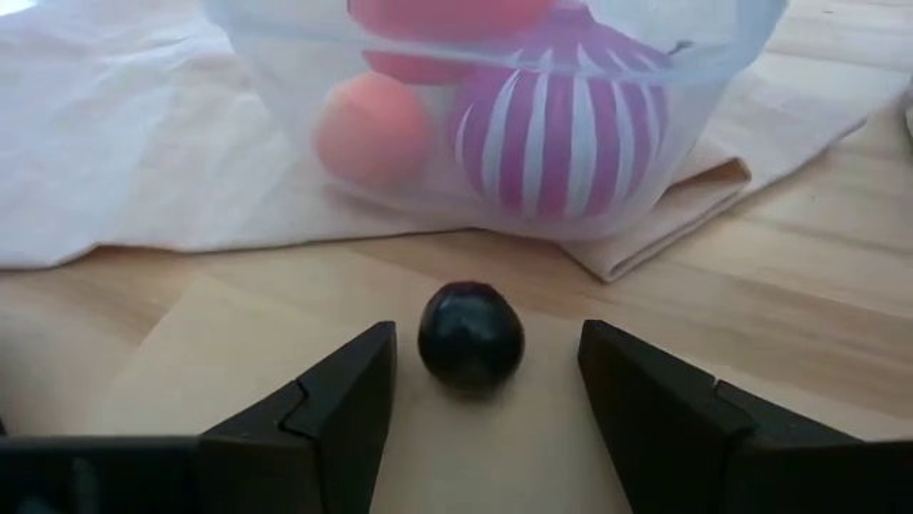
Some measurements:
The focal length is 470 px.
Prompt: Should the tupperware @ (500, 129) go down or up in the frame in order to reach the small dark berry @ (471, 336)?
(A) down (B) up
Response: (A)

Prompt: Can you confirm whether the small dark berry @ (471, 336) is wider than 5.2 cm?
(A) No (B) Yes
Response: (A)

